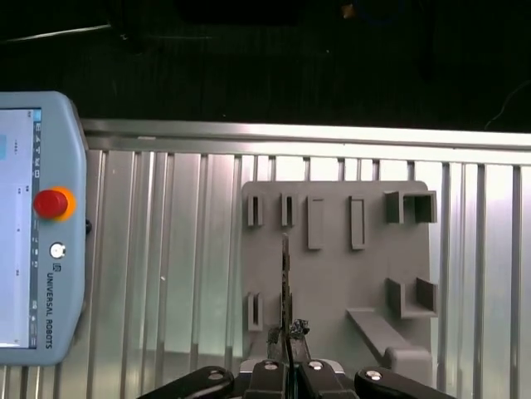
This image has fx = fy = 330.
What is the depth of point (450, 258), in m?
0.367
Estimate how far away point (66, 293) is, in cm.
34.5
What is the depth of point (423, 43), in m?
1.150
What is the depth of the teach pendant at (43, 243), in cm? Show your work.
Actual size ≈ 29.3 cm
Endpoints: (43, 91), (43, 365)
Size in the image = 365 - 91 = 274 px
Depth = focal length * actual size / size in the image = 330 * 29.3 / 274 = 35.3 cm
